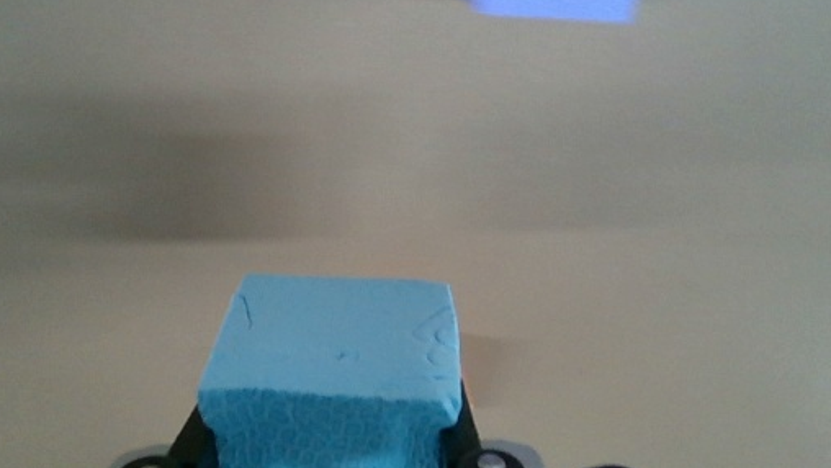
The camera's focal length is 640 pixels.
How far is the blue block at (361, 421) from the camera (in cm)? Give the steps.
Actual size: about 5.2 cm
Opposite edges: (206, 421), (455, 421)
Size in the image = 455 - 206 = 249 px
Distance from the camera = focal length * actual size / size in the image = 640 * 5.2 / 249 = 13.4 cm
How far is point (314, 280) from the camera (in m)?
0.169
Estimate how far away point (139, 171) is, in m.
0.321
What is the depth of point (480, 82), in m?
0.312
